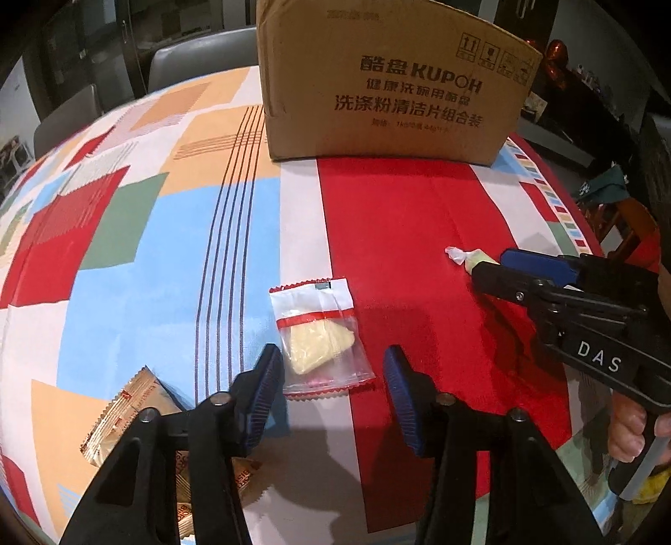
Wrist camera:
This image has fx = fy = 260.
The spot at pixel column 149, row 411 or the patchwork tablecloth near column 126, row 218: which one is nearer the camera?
The spot at pixel column 149, row 411 is closest.

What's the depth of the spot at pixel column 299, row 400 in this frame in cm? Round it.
The camera is 12 centimeters from the spot at pixel column 299, row 400.

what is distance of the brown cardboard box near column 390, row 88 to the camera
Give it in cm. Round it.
The camera is 15 centimeters from the brown cardboard box near column 390, row 88.

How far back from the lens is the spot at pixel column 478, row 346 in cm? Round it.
It's roughly 13 centimeters from the lens.

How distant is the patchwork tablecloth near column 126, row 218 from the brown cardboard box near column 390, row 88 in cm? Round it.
They're about 24 centimeters apart.

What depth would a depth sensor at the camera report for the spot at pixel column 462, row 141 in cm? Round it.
The depth is 19 centimeters.

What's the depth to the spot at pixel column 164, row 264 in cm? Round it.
Close to 15 centimeters.

